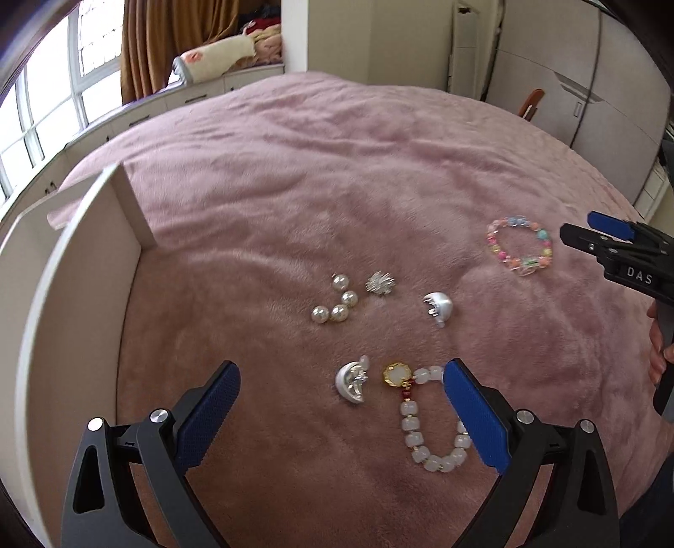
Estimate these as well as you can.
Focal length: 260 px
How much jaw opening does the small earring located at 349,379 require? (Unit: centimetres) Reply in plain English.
Width-wise, the small earring located at 349,379 comes in at 1.9 centimeters.
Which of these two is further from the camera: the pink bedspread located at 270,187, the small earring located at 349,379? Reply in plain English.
Measured from the camera, the farther of the pink bedspread located at 270,187 and the small earring located at 349,379 is the pink bedspread.
